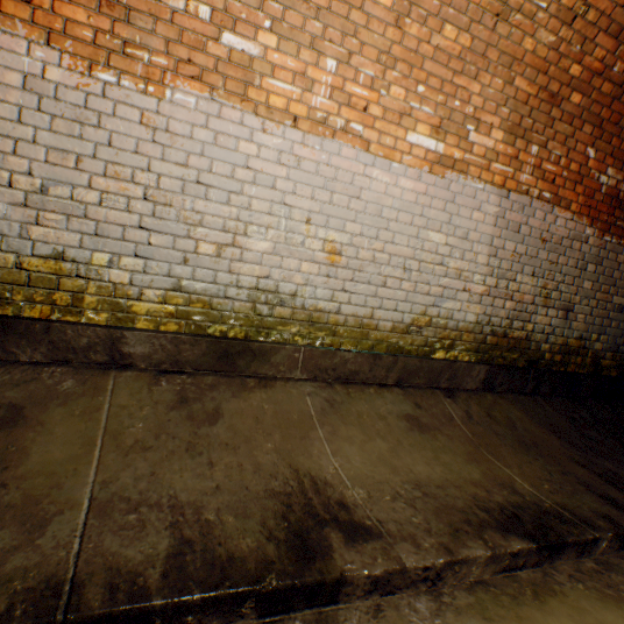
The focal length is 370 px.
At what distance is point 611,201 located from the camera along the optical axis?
13.7 feet

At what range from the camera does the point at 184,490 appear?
171 centimetres

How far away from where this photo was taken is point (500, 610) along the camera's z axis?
1.65 meters

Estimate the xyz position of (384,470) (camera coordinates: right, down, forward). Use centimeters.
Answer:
(42, 92, 227)

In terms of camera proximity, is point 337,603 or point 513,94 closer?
point 337,603

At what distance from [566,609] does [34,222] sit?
3.27 meters

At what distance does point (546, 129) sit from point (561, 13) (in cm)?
91

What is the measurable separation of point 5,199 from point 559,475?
13.0 ft

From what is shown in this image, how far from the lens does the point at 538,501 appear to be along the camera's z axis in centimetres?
238

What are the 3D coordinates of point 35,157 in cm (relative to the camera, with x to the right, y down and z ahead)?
(-161, -90, 203)

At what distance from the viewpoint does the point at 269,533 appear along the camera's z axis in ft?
5.25

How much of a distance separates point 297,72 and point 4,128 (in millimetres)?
1867

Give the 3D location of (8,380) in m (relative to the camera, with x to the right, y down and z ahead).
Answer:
(-1.61, 0.36, 1.90)

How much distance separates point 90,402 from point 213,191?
58.9 inches

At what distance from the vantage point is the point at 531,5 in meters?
2.99

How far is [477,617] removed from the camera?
1.59 meters

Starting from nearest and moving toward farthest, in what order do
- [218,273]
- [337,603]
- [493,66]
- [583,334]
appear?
[337,603] → [218,273] → [493,66] → [583,334]

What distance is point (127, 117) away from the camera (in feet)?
7.15

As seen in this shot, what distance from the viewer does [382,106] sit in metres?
2.87

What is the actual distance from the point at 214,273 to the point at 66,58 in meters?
1.52

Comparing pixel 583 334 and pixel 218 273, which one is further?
pixel 583 334

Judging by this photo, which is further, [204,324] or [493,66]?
[493,66]

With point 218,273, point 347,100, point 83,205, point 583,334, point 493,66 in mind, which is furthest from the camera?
point 583,334
